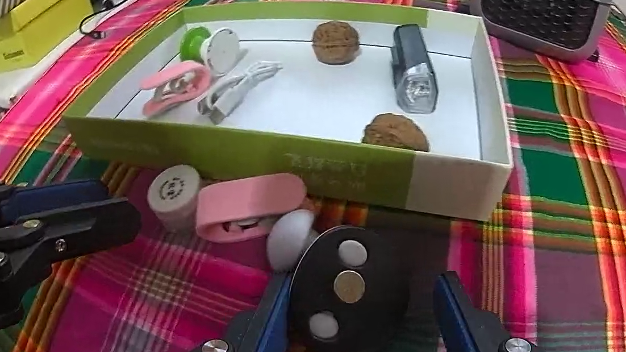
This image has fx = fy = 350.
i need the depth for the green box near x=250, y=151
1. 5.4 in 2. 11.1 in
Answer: 1.
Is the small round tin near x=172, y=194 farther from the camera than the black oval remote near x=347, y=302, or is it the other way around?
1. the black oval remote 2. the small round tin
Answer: 2.
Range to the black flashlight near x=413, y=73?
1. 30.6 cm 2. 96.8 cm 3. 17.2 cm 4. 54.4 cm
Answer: 3.
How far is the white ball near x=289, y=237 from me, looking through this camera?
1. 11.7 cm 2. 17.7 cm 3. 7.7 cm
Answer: 1.
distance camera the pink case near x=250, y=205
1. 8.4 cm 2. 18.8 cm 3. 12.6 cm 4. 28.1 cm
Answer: 3.
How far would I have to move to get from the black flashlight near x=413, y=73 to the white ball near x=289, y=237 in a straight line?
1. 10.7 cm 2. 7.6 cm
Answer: 1.
